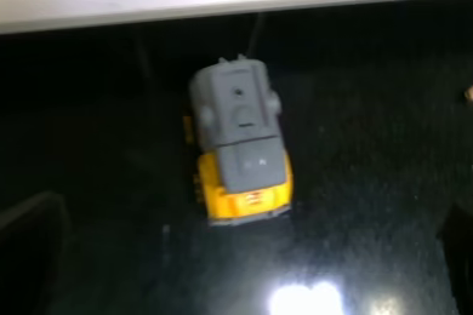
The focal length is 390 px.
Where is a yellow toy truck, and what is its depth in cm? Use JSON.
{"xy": [245, 175], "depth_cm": 22.7}
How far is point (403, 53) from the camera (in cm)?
34.6
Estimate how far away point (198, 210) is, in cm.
28.3
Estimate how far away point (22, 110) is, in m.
0.283
